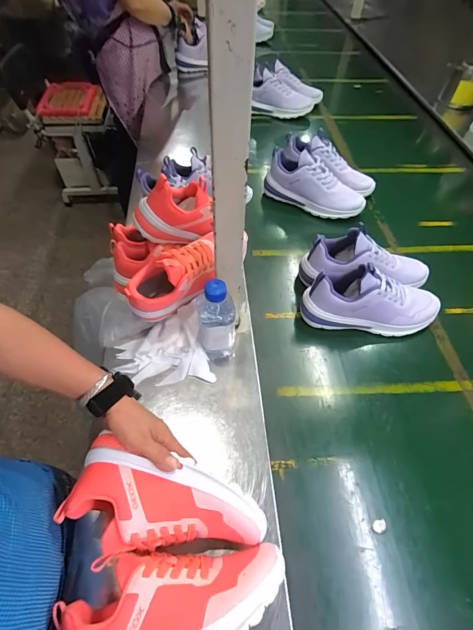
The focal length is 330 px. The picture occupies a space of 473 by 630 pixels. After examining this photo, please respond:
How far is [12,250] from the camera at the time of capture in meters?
1.693

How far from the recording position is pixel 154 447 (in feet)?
1.252

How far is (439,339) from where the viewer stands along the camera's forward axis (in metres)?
0.654

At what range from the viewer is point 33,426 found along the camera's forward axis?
3.872 ft

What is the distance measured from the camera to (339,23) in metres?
1.578

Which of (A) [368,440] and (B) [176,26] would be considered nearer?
(A) [368,440]

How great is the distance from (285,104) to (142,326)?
0.957 meters

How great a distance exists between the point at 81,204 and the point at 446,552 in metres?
1.987

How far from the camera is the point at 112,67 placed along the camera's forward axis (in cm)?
108.1

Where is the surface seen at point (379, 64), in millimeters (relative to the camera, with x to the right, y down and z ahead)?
(568, -995, 1311)

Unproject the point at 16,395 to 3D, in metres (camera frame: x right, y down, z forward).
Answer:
(-0.812, 0.298, 1.221)

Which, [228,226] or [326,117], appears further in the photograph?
[326,117]

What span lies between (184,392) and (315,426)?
223 millimetres

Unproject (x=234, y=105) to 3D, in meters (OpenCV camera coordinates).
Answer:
(-0.002, -0.192, 0.303)

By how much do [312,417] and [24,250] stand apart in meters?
1.734

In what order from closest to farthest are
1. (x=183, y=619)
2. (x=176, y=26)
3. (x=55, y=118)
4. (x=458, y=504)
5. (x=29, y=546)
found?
(x=183, y=619) < (x=29, y=546) < (x=458, y=504) < (x=176, y=26) < (x=55, y=118)

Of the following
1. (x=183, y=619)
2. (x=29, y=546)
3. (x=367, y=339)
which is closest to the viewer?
(x=183, y=619)

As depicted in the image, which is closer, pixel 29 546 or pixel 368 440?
pixel 29 546

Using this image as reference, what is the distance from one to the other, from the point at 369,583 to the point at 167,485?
0.298 m

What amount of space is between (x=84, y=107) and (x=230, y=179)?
158.0 centimetres

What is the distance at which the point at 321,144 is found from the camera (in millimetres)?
835

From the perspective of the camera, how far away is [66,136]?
1.538 meters

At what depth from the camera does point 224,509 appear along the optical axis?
369 mm
